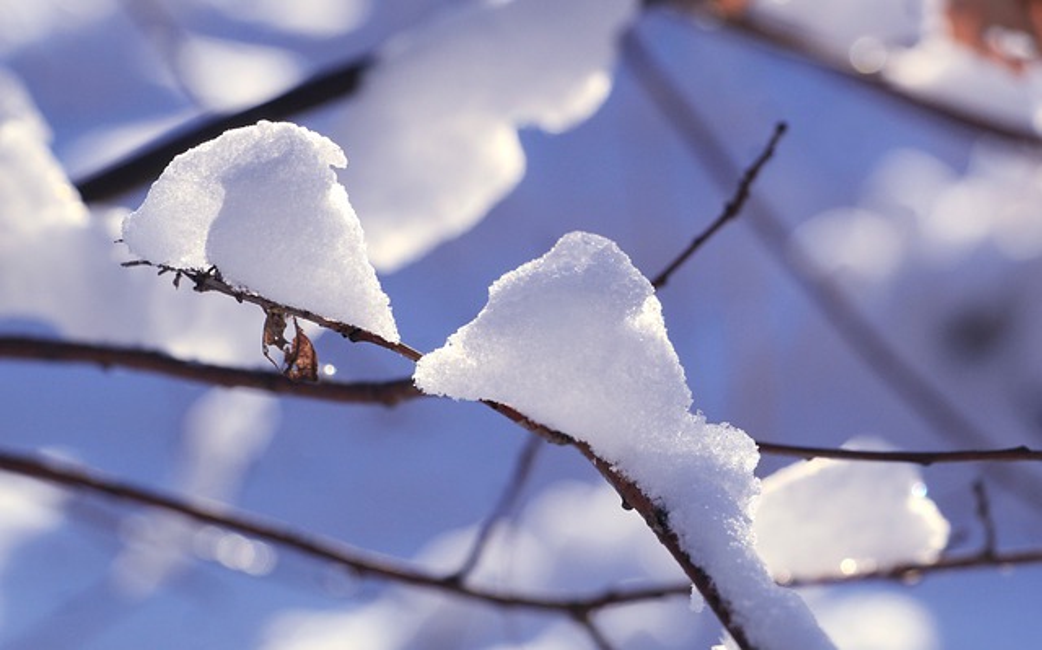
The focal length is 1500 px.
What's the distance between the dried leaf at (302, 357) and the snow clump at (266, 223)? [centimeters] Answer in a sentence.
The estimated distance from the snow clump at (266, 223) to the dried leaf at (302, 357) is 4.6 centimeters.

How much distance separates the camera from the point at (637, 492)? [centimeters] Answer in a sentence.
In this image, the depth of the point at (637, 492) is roughly 39.7 centimeters.

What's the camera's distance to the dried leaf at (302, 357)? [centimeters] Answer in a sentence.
The dried leaf at (302, 357) lies at roughly 44.0 centimeters from the camera.

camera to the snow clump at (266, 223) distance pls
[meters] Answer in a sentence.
Relative to the camera, the snow clump at (266, 223) sits at a depth of 0.413 meters.

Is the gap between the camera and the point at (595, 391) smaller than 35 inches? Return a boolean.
True

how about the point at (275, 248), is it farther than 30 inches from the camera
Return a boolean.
False

